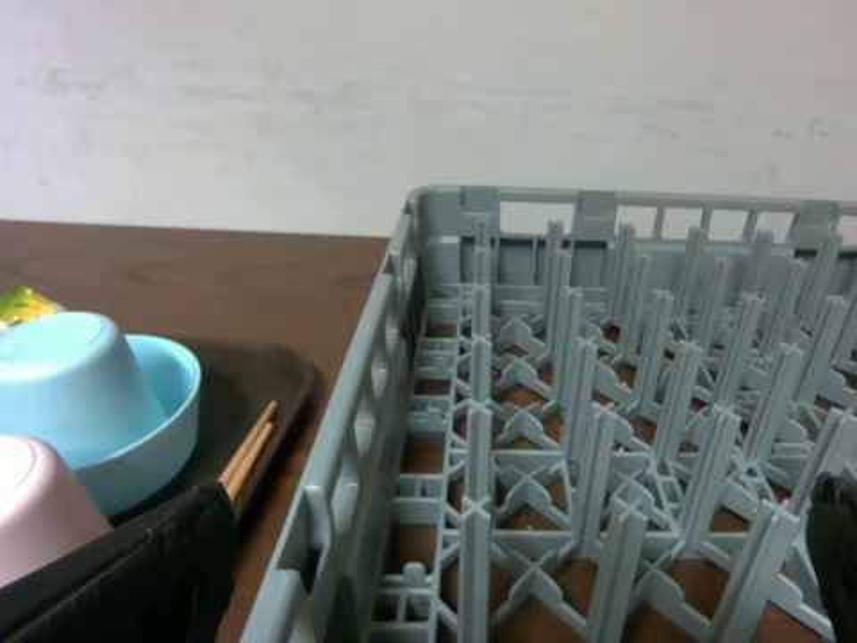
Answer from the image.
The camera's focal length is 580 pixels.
**Question:** Looking at this image, if the gripper moves 8.3 cm forward, will the fingertips travel beyond the light-blue bowl at pixel (124, 479)? Answer yes or no.
**Answer:** No

**Question:** As pictured, is the light-blue bowl at pixel (124, 479) to the right or the left of the gripper fingers?
**Answer:** Left

